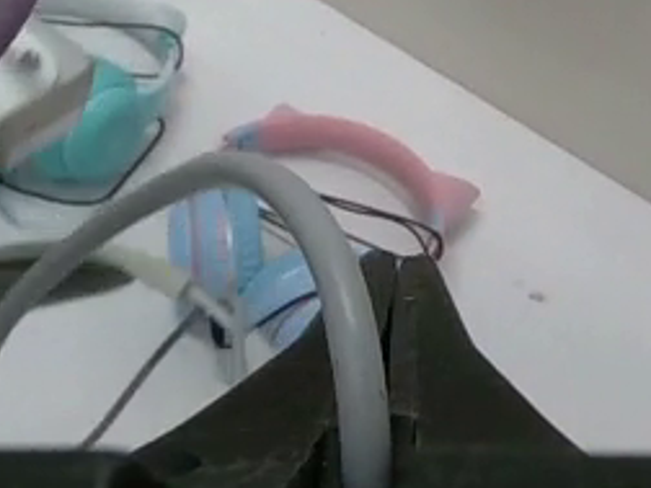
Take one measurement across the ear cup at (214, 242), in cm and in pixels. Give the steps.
Physical size ≈ 5.5 cm
Edges: (169, 242), (262, 242)
Apparent size = 262 − 169 = 93 px
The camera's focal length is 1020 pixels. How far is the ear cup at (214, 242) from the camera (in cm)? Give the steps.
Depth = focal length × physical size ÷ apparent size = 1020 × 5.5 ÷ 93 = 60.3 cm
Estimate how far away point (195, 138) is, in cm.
74.0
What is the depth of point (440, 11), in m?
0.813
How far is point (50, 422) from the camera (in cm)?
57.4
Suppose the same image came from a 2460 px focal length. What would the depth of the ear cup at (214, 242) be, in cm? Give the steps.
Depth = focal length × physical size ÷ apparent size = 2460 × 5.5 ÷ 93 = 145.5 cm
